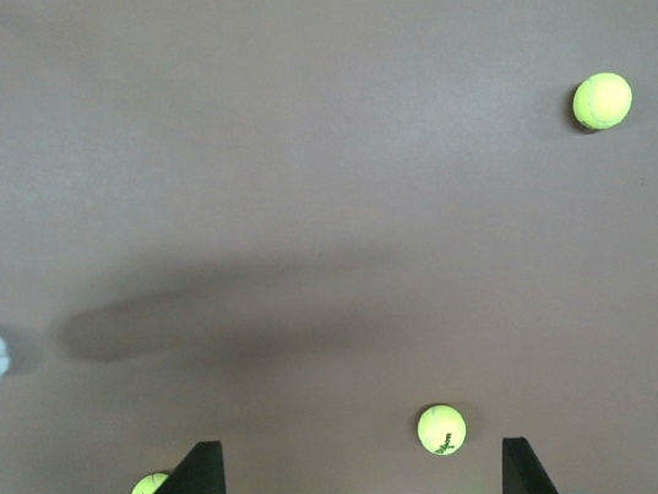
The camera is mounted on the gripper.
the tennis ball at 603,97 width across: 6.5 cm.
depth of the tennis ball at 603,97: 55.8 cm.
